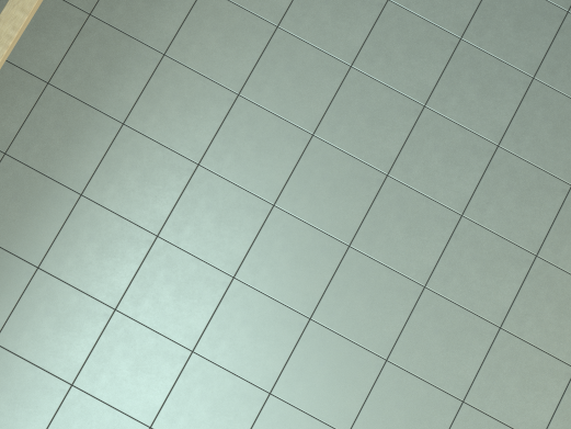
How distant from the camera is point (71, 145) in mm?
3631

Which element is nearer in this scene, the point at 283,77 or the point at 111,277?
the point at 111,277

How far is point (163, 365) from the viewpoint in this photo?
3.36 meters

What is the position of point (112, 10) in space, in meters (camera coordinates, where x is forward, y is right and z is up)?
(3.86, -0.67, 0.75)

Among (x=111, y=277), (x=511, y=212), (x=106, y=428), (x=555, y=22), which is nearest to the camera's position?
(x=106, y=428)

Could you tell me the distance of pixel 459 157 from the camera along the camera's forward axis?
3.84 metres

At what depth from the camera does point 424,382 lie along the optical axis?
11.4 feet

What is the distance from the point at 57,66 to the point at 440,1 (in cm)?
152

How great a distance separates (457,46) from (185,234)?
1322 millimetres

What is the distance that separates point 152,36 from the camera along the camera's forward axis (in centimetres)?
385

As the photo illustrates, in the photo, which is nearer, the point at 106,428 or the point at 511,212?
the point at 106,428

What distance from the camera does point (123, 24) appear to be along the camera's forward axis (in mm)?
3846

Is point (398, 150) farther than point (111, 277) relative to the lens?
Yes

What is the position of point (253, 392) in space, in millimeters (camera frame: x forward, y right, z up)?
(3367, -110, -633)

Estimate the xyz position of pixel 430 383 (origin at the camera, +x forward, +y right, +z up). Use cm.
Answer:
(348, 54, -62)

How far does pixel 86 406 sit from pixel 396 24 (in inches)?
76.0

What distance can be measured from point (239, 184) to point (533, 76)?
125 centimetres

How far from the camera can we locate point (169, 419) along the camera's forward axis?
3.28m

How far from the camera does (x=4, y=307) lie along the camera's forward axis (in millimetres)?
3354

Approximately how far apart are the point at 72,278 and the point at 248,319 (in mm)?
663

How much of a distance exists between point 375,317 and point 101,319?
1018 millimetres

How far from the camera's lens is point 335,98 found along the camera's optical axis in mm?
3860

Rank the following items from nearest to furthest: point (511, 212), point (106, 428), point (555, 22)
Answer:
point (106, 428), point (511, 212), point (555, 22)
